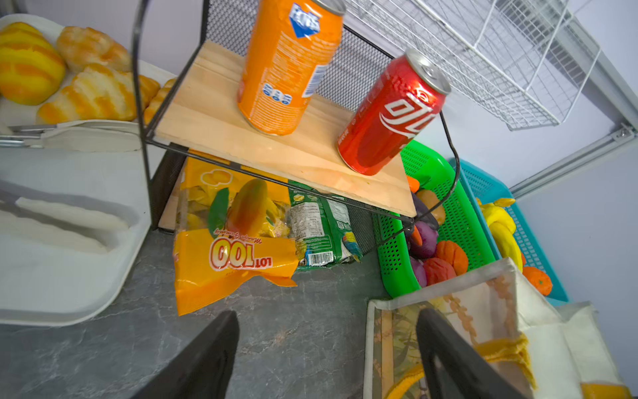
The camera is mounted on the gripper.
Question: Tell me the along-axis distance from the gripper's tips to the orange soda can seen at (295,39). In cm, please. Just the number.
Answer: 12.5

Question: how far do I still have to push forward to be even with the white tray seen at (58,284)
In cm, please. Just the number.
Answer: 10.2

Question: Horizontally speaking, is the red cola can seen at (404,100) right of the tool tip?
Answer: Yep.

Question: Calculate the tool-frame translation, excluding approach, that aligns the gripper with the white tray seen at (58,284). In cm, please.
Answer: left: 25.9; down: 8.4

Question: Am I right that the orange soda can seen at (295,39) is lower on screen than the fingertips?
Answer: Nope.

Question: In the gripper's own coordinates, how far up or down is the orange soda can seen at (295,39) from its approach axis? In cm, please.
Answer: up: 10.9

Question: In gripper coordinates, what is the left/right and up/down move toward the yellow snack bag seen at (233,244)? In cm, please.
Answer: left: 9.2; down: 6.2

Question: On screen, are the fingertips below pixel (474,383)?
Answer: Nope.

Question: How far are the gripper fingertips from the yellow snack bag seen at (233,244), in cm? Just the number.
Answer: 17.2

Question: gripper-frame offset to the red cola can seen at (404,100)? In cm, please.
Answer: right: 7.4; up: 7.0; forward: 14.6

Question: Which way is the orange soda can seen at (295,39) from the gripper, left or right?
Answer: left

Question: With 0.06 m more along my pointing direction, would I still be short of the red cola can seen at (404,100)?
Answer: Yep.

